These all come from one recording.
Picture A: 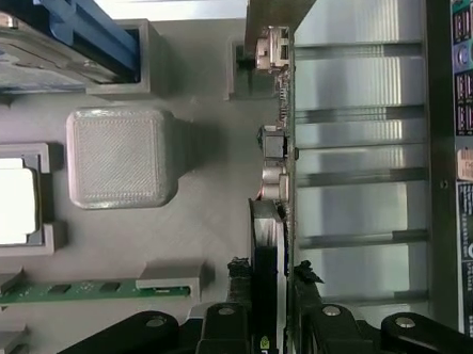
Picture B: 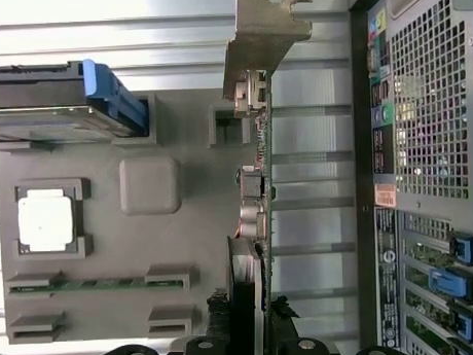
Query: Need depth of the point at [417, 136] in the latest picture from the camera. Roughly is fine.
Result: 10 in
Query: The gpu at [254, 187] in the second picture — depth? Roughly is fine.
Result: 6 in
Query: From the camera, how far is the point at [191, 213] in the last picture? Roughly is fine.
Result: 13 in
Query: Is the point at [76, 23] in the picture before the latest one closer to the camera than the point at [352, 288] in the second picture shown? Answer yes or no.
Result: Yes
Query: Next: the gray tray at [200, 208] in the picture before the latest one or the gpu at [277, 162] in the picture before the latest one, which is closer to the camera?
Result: The gpu
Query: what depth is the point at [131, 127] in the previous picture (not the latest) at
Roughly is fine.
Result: 5 in
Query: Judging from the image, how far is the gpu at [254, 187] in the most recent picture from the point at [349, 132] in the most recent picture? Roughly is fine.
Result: 9 in
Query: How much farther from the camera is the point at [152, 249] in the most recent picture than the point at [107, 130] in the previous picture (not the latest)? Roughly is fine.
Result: 9 in
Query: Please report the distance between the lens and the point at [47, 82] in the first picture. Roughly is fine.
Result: 8 in
